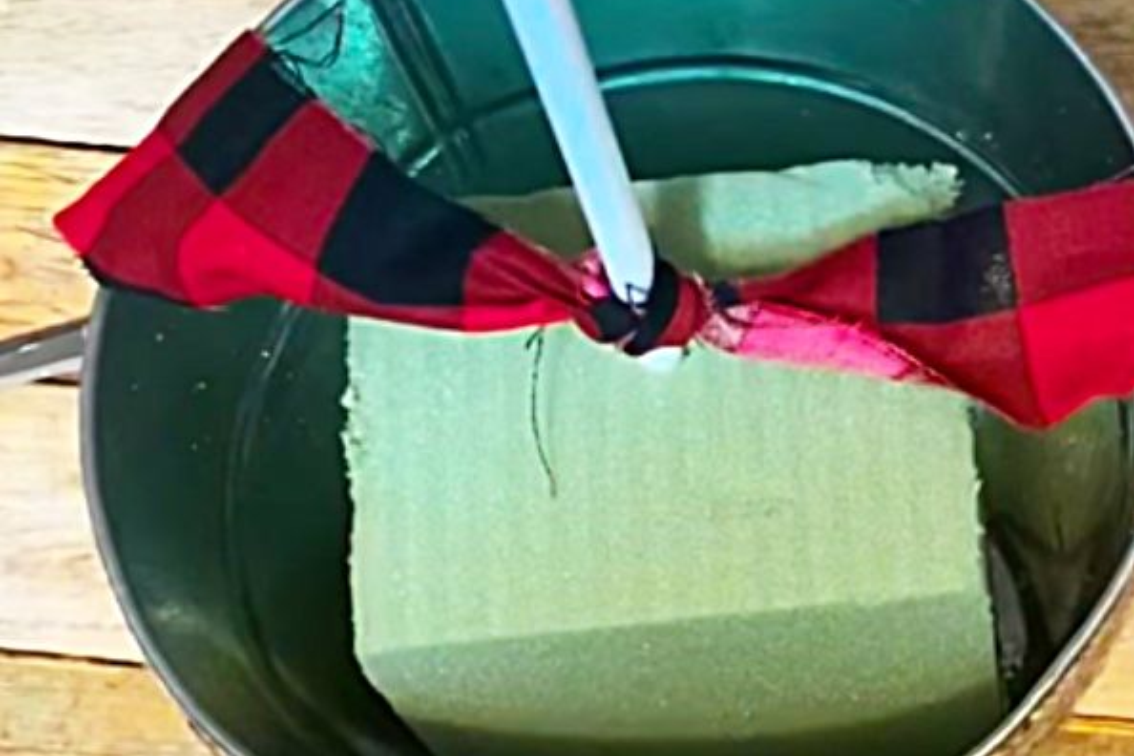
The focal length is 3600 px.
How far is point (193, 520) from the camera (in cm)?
66.0
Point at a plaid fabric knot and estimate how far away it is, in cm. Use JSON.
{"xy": [829, 312], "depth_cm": 61.3}
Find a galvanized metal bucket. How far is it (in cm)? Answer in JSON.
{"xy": [688, 92], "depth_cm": 69.7}
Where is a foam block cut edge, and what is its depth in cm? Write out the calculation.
Position in the image: (672, 552)
Edge pixels: (352, 546), (982, 564)
Size in pixels = sqrt((982 - 352)^2 + (564 - 546)^2) = 630 px
True size ≈ 11.2 cm
Depth = focal length * true size / size in pixels = 3600 * 11.2 / 630 = 64.0 cm
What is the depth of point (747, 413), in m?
0.641
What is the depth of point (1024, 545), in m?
0.675
